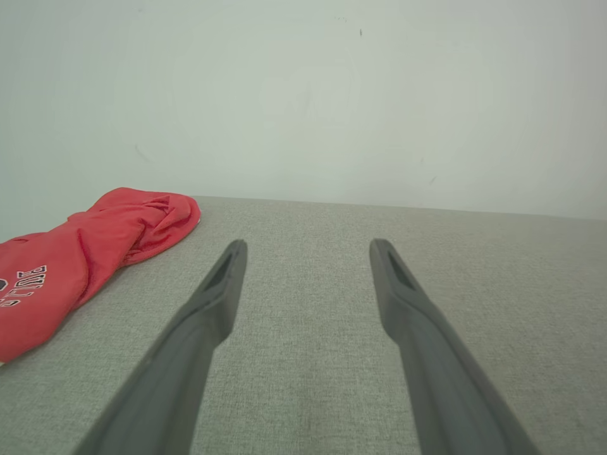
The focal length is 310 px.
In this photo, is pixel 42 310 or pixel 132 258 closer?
pixel 42 310

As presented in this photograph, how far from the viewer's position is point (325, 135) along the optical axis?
22.93 inches

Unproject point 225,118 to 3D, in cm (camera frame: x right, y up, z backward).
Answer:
(-14.3, 20.1, -56.9)

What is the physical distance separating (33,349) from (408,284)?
0.269 meters

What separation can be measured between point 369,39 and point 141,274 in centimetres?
50.3

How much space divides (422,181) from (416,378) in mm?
605

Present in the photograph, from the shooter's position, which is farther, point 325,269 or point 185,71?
point 185,71

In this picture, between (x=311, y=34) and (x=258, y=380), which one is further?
(x=311, y=34)

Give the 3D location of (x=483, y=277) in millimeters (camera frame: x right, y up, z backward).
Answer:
(180, -50, -298)

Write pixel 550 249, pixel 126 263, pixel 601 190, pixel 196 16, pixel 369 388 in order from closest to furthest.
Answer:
pixel 369 388
pixel 126 263
pixel 550 249
pixel 196 16
pixel 601 190

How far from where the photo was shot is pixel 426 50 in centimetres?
52.3

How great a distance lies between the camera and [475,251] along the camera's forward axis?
1.123ft

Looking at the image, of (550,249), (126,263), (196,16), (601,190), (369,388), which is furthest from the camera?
(601,190)

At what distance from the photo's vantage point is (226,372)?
0.202 meters

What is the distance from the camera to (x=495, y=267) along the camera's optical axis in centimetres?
31.6

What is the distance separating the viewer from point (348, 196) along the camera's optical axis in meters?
0.633

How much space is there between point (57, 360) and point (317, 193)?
49.8cm

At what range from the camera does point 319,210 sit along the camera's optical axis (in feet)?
1.399

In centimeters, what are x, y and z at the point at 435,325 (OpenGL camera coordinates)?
(3.2, -2.4, -7.2)

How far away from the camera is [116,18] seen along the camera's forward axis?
19.83 inches

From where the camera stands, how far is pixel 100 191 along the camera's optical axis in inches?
24.61

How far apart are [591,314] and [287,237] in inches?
11.89

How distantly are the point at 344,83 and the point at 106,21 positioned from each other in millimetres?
412
